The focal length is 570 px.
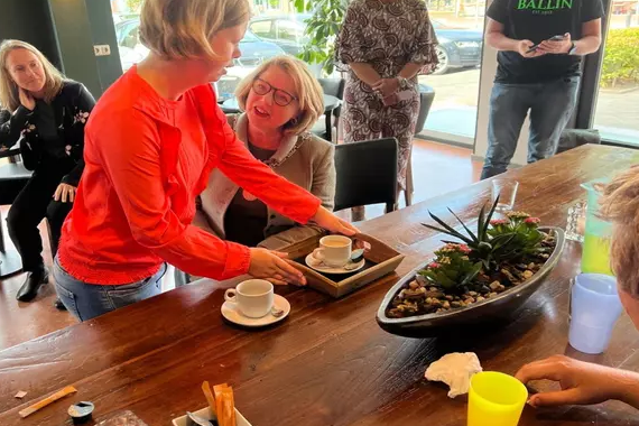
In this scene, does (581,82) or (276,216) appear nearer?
(276,216)

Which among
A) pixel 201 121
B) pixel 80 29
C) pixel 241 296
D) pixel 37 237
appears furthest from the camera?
pixel 80 29

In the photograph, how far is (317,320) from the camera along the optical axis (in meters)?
1.25

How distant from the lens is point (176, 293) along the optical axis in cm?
134

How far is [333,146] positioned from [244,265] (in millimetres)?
875

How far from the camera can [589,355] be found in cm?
114

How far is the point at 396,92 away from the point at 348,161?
44.0 inches

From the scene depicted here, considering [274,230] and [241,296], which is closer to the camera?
[241,296]

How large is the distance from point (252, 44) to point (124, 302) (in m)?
5.12

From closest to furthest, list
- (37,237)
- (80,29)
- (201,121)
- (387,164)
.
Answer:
(201,121) → (387,164) → (37,237) → (80,29)

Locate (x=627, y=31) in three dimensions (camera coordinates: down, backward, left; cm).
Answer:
(-133, -427, -225)

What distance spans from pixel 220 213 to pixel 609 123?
3.80 metres

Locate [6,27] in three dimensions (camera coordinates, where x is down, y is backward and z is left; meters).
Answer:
(-1.39, -4.12, 2.36)

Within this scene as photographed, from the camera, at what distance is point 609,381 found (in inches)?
38.7

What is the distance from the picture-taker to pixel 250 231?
6.49ft

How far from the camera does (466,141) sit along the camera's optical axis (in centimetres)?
556

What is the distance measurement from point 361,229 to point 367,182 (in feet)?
2.13

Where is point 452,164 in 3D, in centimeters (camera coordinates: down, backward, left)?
(-43, -504, -116)

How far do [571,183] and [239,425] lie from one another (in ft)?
5.47

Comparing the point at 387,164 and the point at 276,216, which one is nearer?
the point at 276,216

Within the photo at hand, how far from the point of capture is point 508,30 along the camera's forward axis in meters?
3.32

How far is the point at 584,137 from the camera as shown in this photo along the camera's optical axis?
11.5ft

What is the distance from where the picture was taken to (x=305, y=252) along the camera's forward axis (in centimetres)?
153
